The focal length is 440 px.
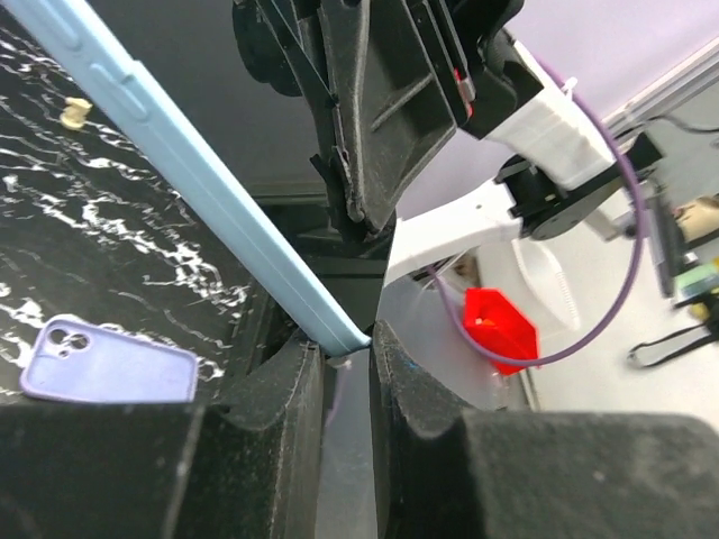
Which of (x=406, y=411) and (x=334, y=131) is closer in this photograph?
(x=406, y=411)

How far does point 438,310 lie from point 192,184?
2.740 feet

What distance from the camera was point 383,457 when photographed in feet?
0.212

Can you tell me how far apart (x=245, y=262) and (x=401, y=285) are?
0.759m

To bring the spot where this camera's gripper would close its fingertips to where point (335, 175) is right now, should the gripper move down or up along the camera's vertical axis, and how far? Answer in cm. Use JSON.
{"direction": "up", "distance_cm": 4.9}

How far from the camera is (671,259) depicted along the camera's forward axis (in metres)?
0.638

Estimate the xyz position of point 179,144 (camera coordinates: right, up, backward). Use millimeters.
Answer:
(-33, 24, -83)

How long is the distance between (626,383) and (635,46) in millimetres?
1979

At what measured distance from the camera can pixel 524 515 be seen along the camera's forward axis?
0.029 metres

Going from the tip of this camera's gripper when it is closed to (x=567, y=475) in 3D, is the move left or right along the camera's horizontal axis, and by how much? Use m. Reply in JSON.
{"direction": "right", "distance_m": 0.017}

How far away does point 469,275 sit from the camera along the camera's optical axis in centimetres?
111.6

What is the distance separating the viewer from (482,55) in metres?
0.256

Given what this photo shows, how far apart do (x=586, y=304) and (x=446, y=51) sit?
8.080 ft

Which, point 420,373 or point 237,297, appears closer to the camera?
point 420,373

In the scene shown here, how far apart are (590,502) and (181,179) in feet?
0.275

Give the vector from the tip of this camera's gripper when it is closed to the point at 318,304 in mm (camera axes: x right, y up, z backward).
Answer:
(-6, 10, 41)

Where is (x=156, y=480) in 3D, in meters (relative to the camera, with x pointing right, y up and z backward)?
(-0.014, -0.015, -0.031)

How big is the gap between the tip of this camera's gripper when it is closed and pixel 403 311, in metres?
0.672

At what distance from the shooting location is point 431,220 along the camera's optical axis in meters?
0.509

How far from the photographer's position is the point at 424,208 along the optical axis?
33.07 inches

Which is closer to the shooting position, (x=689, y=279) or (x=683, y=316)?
(x=683, y=316)

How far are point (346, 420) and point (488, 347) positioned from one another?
1.389 ft

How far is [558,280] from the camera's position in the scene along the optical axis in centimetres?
131.0

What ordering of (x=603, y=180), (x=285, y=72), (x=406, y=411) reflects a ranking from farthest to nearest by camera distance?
(x=603, y=180)
(x=285, y=72)
(x=406, y=411)

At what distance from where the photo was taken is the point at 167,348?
473 mm

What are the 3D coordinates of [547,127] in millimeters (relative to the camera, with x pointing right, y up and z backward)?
(159, 118, -353)

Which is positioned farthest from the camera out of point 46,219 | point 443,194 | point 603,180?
point 443,194
